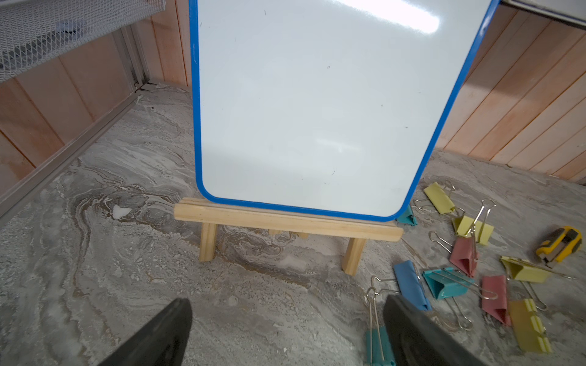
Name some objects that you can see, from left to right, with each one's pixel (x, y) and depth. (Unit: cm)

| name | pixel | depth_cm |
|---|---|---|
| whiteboard with blue frame | [337, 108] | 16.8 |
| teal binder clip | [379, 352] | 19.3 |
| blue binder clip | [407, 217] | 33.0 |
| blue binder clip | [410, 287] | 25.2 |
| yellow binder clip | [442, 202] | 35.2 |
| teal binder clip | [443, 283] | 26.1 |
| yellow binder clip | [463, 225] | 32.6 |
| pink binder clip | [464, 256] | 29.5 |
| pink binder clip | [497, 308] | 25.8 |

